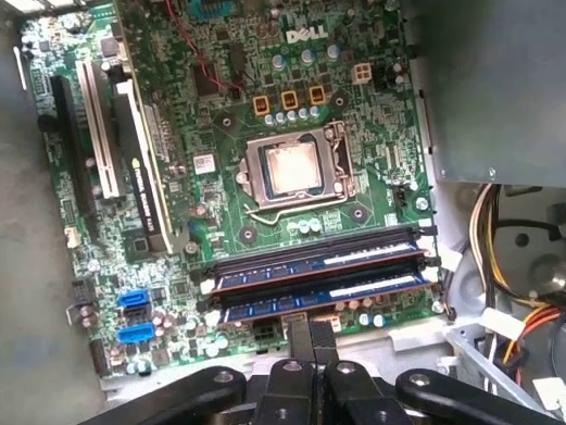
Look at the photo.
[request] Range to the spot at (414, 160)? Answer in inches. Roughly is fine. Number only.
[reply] 11
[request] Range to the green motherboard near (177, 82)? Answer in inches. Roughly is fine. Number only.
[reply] 11
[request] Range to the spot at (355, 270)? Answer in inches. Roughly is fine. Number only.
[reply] 11
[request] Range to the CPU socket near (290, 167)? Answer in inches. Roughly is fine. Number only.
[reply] 11
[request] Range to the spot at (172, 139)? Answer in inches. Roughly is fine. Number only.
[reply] 10
